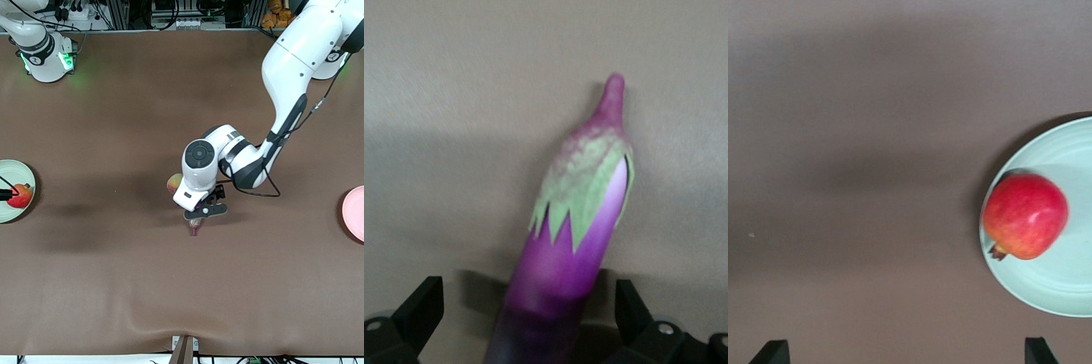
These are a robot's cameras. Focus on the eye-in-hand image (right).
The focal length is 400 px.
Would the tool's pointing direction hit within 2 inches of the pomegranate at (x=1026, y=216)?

no

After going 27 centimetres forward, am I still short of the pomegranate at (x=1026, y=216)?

no

